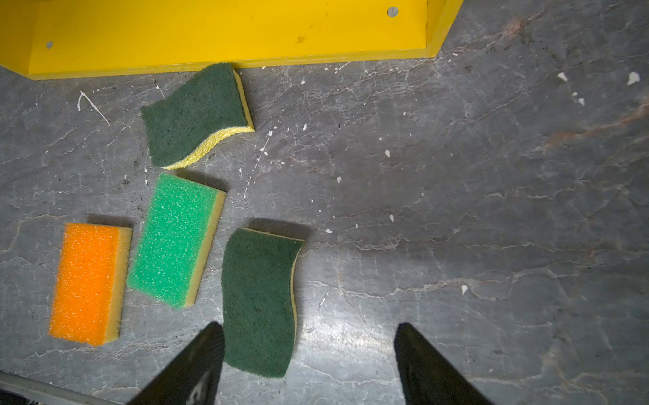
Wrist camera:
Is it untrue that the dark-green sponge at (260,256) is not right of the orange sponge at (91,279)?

Yes

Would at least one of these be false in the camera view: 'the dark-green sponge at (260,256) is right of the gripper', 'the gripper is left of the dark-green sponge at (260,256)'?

Yes

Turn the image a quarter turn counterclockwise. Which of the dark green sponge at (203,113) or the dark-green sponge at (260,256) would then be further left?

The dark green sponge

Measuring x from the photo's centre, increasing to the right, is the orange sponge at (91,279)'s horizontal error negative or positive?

Negative

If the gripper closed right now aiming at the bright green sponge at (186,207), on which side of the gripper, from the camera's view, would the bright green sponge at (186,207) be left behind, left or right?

Left

